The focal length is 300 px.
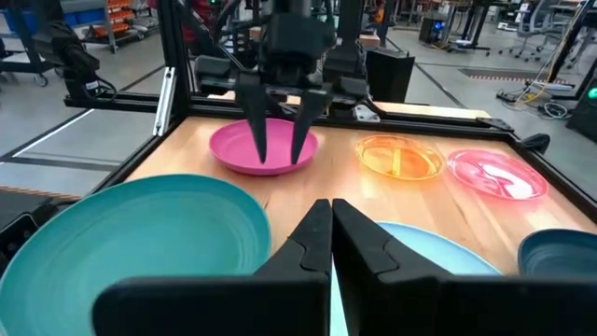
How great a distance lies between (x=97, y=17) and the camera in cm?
437.2

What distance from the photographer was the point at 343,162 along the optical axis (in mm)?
548

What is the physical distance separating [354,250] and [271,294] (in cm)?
4.2

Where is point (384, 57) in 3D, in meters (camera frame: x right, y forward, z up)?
(0.770, 2.638, 0.972)

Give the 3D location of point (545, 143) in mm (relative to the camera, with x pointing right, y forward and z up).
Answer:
(500, 603, 52)

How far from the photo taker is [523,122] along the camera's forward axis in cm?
303.6

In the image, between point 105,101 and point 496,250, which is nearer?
point 496,250

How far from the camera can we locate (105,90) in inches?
29.77

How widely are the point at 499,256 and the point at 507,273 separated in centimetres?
2.6

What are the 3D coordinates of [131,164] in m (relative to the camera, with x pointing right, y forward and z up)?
(-0.278, 0.511, 0.007)

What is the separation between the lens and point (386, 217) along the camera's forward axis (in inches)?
16.74

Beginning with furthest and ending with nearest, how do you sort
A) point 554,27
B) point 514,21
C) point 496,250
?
point 514,21, point 554,27, point 496,250

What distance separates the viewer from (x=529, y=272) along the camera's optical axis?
34.0 cm

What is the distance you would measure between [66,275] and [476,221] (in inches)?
20.13

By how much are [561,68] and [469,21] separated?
181.2 cm

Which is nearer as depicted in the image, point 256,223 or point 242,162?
point 256,223

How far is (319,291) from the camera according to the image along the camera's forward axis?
0.04m

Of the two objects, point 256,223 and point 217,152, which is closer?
point 256,223

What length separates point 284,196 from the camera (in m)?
0.46

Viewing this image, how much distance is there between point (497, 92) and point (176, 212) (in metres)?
4.34

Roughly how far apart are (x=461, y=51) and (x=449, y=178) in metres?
5.84

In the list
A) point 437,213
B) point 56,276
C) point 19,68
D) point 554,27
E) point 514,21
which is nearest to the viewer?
point 56,276

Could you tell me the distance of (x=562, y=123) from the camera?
3.06m
